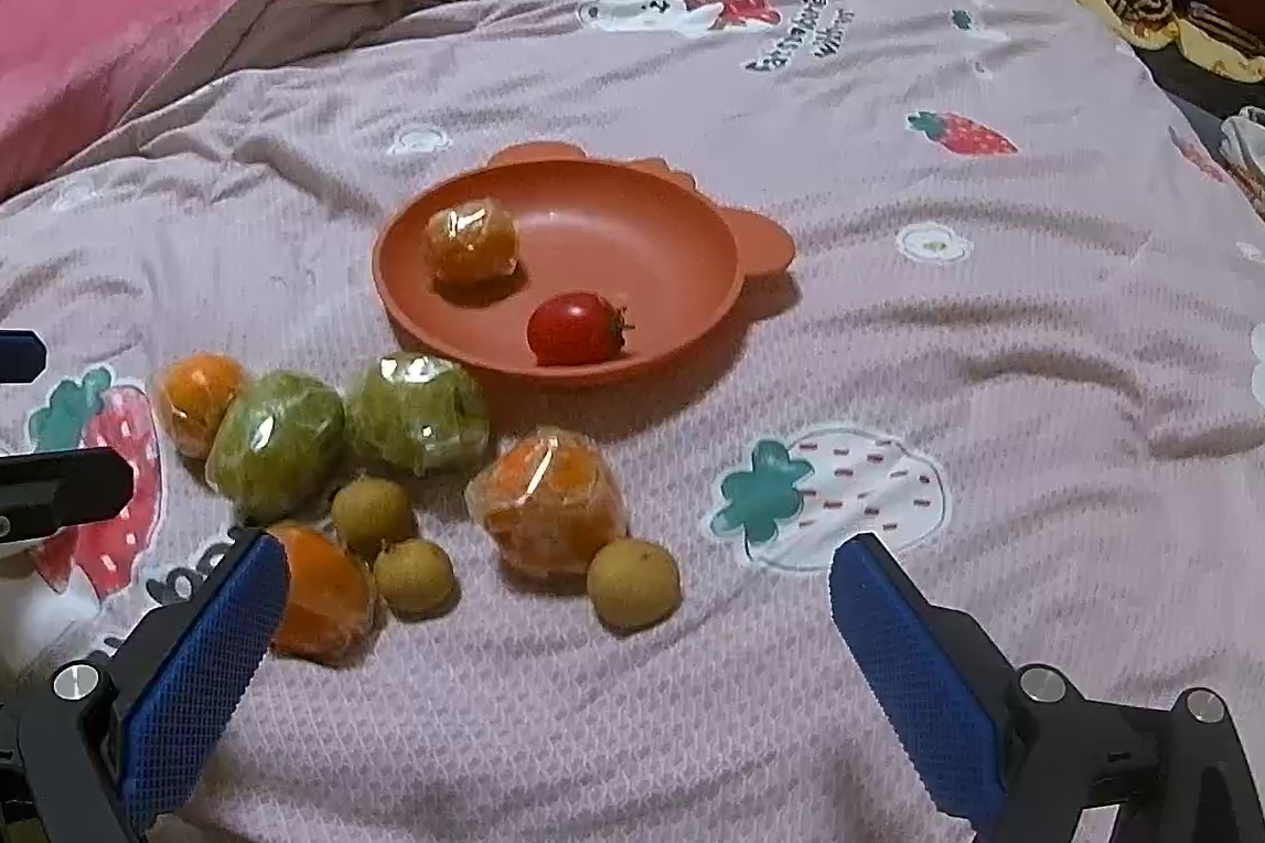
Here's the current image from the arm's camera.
The distance between the lens and the small tan fruit at (373, 510) is 8.0 inches.
The true width of the small yellow fruit at (635, 584) is 1.0 inches.
The red tomato measures 1.4 inches across.
distance from the red tomato at (575, 330) to the pink blanket at (42, 96) is roughly 18.2 inches
Of the pink blanket and the orange bear-eared plate, the shallower in depth is the orange bear-eared plate.
